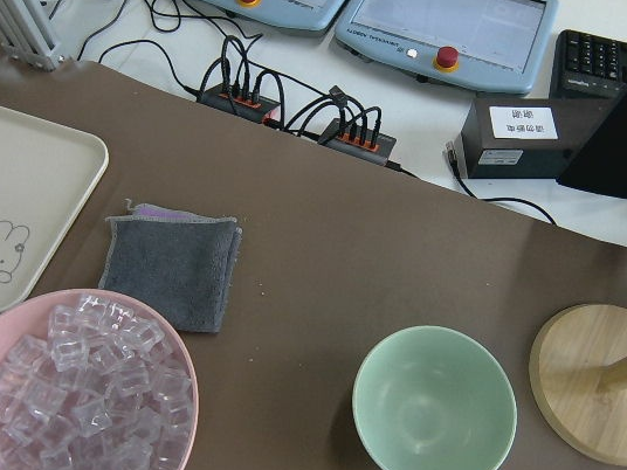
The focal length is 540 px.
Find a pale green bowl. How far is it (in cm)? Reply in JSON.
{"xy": [435, 410], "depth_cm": 48.3}
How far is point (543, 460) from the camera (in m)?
0.48
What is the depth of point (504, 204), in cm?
71.0
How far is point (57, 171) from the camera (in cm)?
59.1
